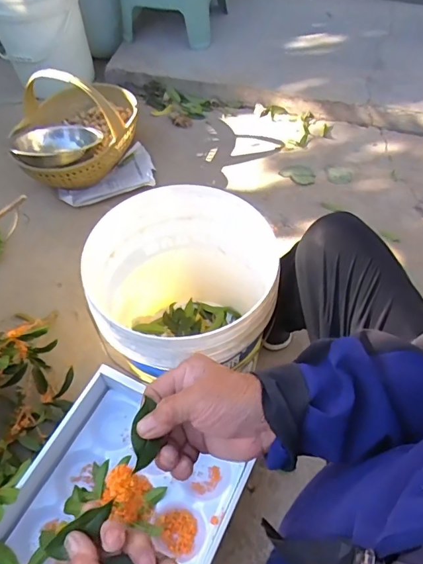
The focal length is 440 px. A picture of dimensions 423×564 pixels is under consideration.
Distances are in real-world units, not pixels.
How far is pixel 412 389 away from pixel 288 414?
0.103 m

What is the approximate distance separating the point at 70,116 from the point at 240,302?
966 millimetres

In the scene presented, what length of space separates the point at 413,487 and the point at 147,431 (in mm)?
221

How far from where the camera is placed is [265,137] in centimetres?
156.0

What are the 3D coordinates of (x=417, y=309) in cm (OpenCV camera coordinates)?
(24.4, 3.2, 50.7)

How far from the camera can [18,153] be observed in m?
1.198

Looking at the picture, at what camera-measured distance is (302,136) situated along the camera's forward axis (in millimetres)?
1548

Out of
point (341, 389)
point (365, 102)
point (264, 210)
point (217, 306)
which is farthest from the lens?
point (365, 102)

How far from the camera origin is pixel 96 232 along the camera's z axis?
29.83 inches

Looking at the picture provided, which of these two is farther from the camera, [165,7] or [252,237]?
[165,7]

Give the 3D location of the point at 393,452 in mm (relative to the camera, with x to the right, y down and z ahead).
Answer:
(141, 132, 336)

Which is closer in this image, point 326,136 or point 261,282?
point 261,282

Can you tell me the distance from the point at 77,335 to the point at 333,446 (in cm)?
83.5

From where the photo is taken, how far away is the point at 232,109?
1667 mm

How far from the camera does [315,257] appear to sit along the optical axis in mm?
562

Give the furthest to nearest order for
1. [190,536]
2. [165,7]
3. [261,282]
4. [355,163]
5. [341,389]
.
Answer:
1. [165,7]
2. [355,163]
3. [261,282]
4. [190,536]
5. [341,389]

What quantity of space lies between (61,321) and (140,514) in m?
0.493

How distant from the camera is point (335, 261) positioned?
538 millimetres

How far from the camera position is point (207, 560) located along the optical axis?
72.9 cm

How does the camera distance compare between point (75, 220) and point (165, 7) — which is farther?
point (165, 7)

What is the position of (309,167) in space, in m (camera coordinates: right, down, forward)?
(0.327, -0.381, 1.425)

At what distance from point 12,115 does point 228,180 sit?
94.0 cm

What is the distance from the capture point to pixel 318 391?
345 millimetres
